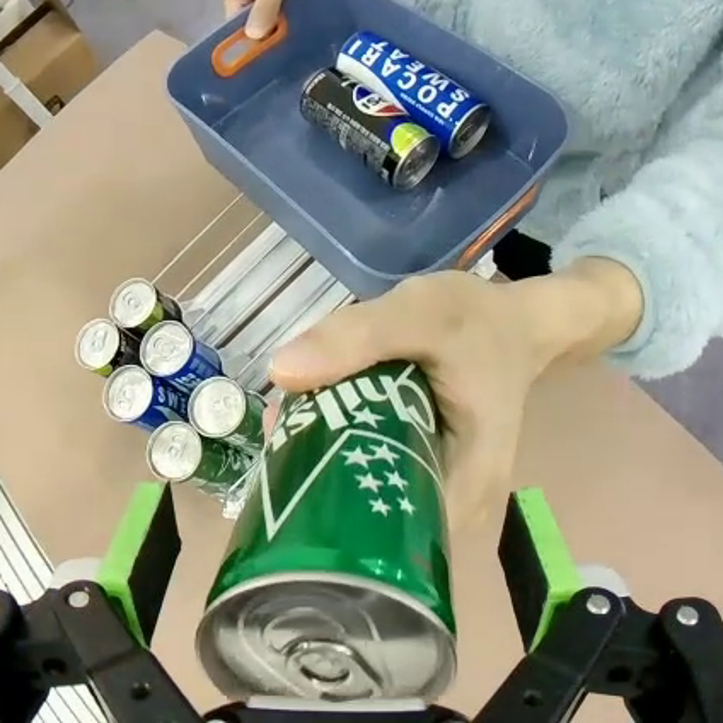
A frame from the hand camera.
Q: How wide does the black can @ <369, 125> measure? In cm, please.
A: My estimate is 5.0 cm.
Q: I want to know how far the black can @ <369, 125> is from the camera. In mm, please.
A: Somewhere near 446 mm.
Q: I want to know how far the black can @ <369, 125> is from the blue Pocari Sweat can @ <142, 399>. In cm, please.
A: About 30.0 cm.
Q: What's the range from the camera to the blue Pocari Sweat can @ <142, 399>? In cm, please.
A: 52.1 cm from the camera.
